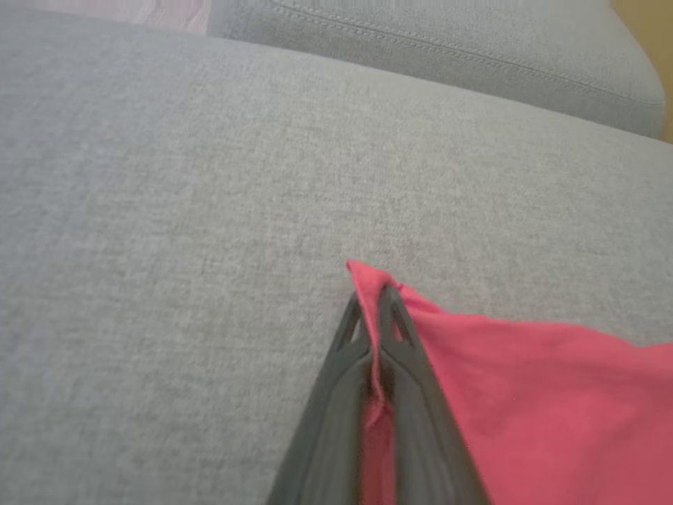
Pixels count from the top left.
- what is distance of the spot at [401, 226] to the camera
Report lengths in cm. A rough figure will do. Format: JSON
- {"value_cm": 13}
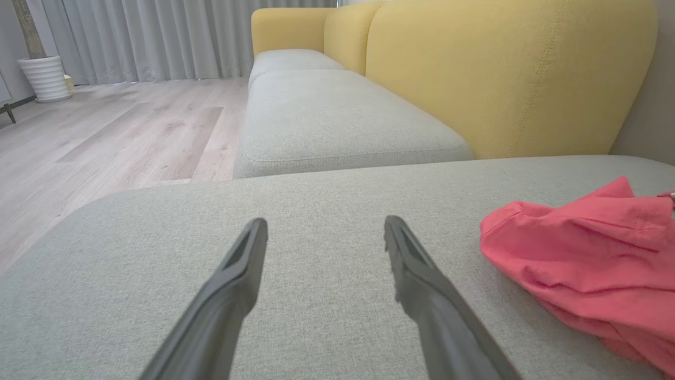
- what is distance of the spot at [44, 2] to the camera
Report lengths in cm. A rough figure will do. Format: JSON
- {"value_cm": 276}
